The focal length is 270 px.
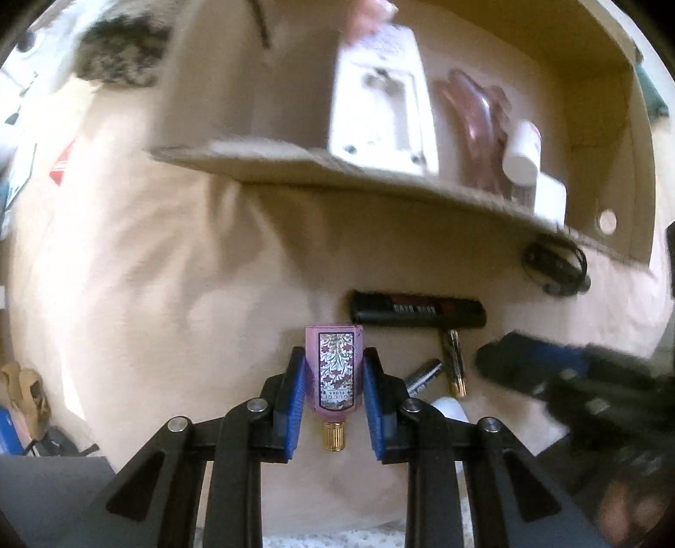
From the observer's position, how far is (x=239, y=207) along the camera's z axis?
0.424 feet

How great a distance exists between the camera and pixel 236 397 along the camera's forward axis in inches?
4.73

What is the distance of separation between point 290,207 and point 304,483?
0.158 metres

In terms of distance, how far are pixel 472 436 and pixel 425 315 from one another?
7.1 cm

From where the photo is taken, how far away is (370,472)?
4.93 inches

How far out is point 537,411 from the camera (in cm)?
14.7

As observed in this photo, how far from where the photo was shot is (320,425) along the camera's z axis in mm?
125

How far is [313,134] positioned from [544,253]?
183mm

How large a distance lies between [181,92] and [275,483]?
26.3cm

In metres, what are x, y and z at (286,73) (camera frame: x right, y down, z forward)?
(-0.031, -0.123, 0.126)

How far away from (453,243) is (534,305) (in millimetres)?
85

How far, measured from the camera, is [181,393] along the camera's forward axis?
115 mm

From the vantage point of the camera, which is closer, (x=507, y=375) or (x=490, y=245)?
(x=507, y=375)

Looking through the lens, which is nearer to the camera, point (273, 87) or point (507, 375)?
point (507, 375)

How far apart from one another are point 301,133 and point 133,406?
0.190 m

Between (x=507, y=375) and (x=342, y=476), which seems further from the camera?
(x=342, y=476)

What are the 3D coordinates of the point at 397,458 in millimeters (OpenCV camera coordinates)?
(17, 53, 61)

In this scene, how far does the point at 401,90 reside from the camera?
0.331ft

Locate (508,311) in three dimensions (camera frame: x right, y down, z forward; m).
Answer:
(0.113, 0.024, 0.149)

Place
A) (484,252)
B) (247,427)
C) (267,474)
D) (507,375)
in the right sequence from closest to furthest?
(247,427) < (507,375) < (267,474) < (484,252)

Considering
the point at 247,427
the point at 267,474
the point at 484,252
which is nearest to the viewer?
the point at 247,427

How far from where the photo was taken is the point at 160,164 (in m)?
0.125

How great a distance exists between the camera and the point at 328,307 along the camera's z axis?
0.432ft
